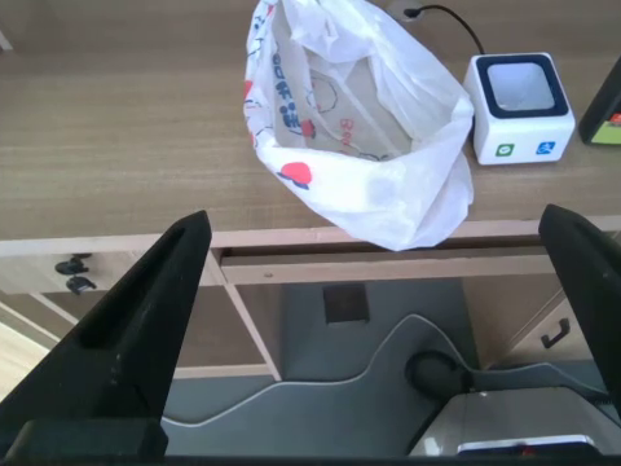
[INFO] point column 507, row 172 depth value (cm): 47
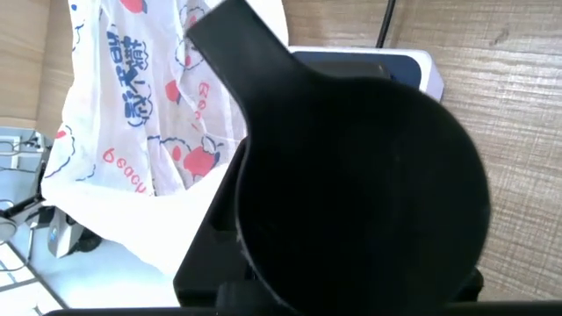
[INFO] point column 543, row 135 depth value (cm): 17
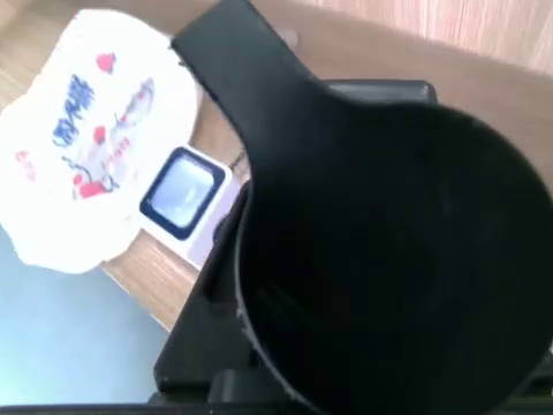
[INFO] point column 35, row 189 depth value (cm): 53
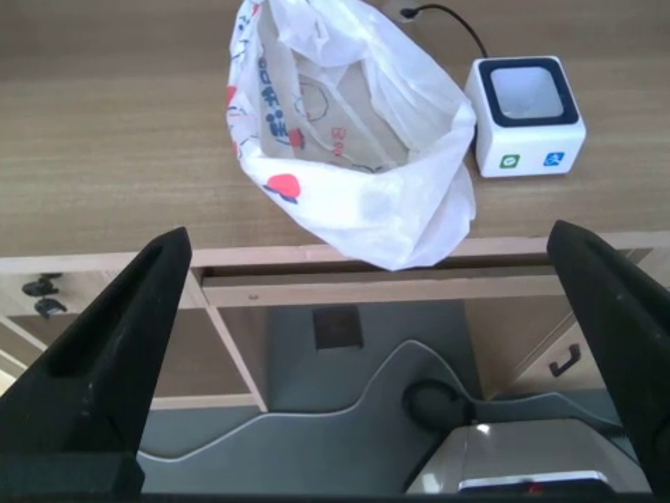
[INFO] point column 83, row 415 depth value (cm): 7
